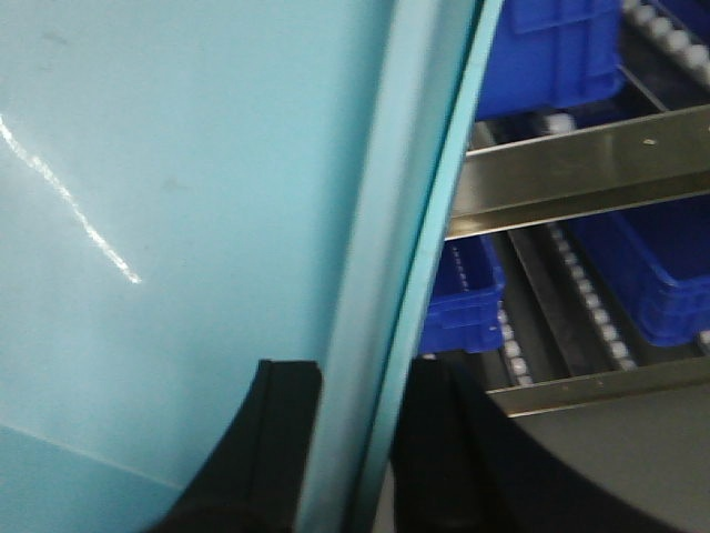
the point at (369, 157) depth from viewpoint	0.106 m
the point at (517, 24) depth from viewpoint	0.466 m
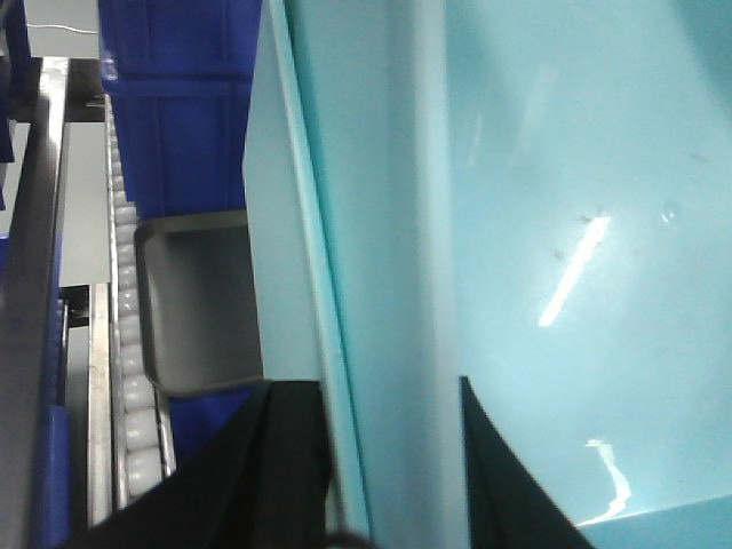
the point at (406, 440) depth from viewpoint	0.097 m
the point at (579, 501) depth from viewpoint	0.219 m
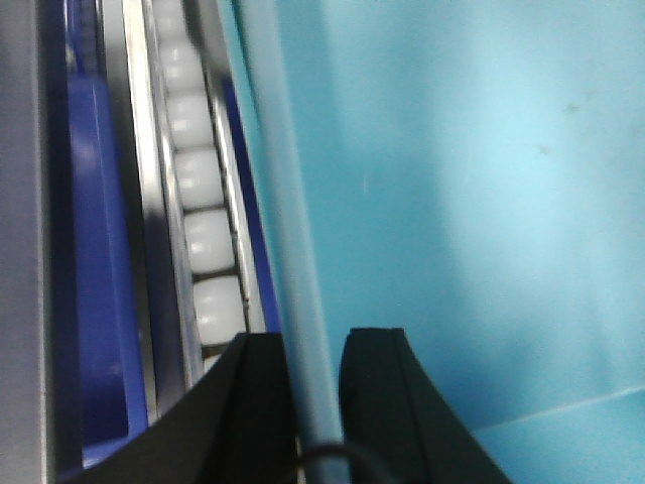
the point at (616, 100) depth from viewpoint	0.198 m
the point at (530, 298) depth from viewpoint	0.193 m
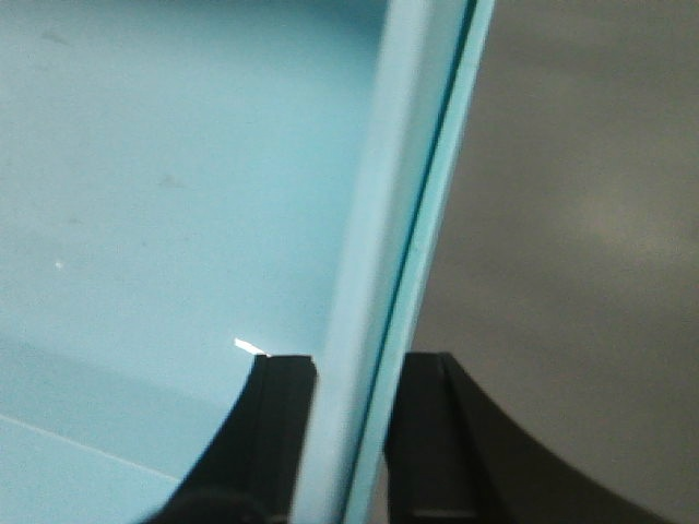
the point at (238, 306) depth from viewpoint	0.213 m
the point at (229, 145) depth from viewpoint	0.207 m
